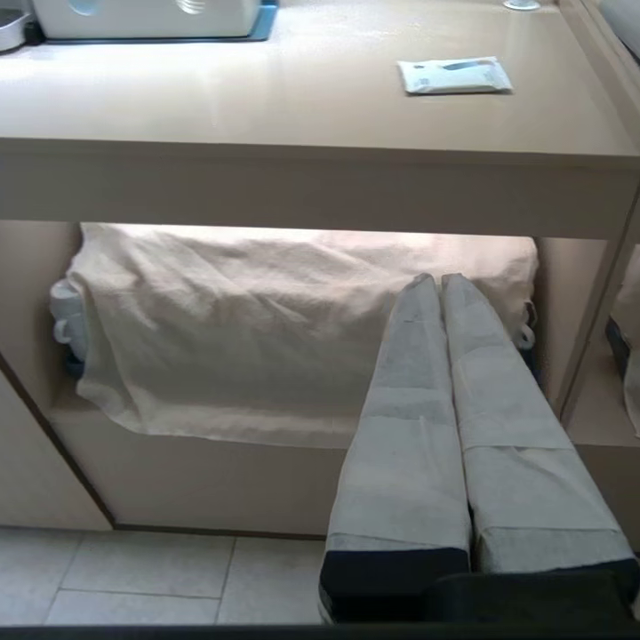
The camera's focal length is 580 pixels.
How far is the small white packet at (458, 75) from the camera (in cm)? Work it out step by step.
Real span ≈ 12.2 cm
Opposite edges: (402, 78), (505, 74)
Apparent span = √((505 − 402)² + (78 − 74)²) = 103 px
Depth = focal length × real span / apparent span = 580 × 12.2 / 103 = 68.7 cm
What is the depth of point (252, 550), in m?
1.198
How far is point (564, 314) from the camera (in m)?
0.793
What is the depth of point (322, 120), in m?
0.607
